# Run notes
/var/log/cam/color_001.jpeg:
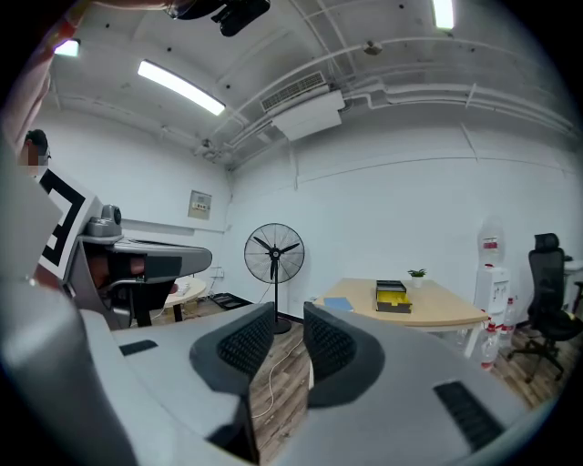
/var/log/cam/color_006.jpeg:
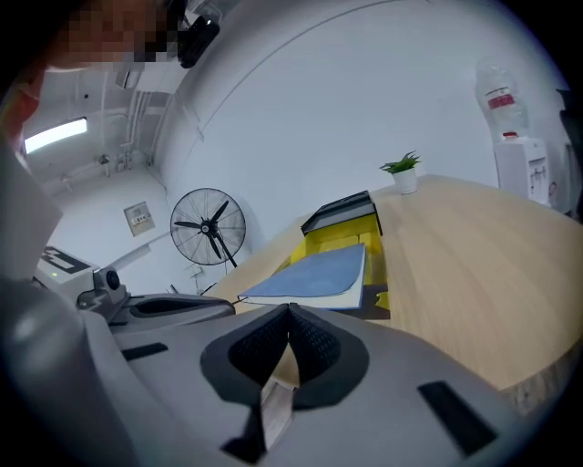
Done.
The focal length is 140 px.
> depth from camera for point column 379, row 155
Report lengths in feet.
2.3 feet
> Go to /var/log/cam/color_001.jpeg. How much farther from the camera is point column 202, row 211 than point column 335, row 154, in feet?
2.1 feet
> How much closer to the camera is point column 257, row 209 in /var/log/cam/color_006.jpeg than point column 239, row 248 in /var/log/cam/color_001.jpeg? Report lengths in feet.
4.2 feet
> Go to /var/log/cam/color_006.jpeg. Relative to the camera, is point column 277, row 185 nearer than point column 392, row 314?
no
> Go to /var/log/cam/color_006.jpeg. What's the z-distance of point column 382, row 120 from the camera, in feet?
1.9 feet
